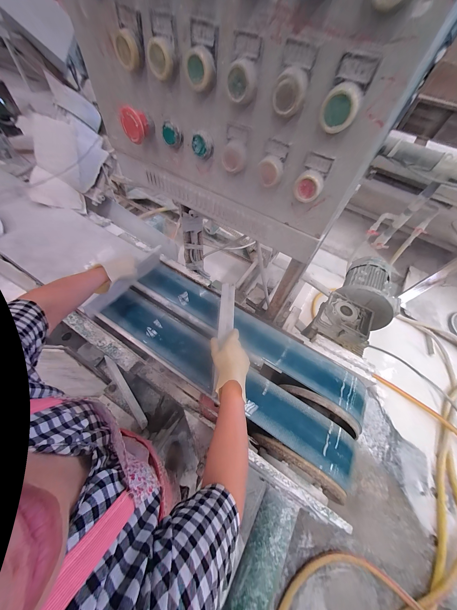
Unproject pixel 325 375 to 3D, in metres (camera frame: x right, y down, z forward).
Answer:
(0.292, 0.211, 0.606)

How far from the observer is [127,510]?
7.63 inches

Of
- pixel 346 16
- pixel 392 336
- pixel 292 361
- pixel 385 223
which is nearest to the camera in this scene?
pixel 346 16

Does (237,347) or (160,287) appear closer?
(237,347)

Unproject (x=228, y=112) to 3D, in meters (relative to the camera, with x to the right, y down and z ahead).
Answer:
(0.000, -0.217, 0.228)

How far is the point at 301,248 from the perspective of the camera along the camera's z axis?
30.0cm

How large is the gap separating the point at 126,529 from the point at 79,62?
7.839ft

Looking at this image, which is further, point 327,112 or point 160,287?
point 160,287

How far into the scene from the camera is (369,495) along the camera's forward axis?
3.471ft

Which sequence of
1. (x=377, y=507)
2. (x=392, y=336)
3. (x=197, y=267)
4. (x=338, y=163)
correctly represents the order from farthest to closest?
1. (x=392, y=336)
2. (x=377, y=507)
3. (x=197, y=267)
4. (x=338, y=163)

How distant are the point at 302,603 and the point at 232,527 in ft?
3.89

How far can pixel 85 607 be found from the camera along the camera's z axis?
13.0cm

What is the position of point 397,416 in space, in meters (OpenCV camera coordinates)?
(1.070, 0.706, 1.275)

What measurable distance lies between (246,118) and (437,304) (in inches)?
97.46

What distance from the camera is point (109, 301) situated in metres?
0.65

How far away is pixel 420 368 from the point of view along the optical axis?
1.51 meters

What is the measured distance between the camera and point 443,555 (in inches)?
36.64

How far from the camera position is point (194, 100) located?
23.7 centimetres

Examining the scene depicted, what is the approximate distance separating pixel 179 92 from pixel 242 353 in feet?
1.47

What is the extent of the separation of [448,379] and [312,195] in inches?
78.55

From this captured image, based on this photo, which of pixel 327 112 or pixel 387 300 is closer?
pixel 327 112

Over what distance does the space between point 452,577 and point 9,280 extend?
2.17 meters

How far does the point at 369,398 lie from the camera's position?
1335mm
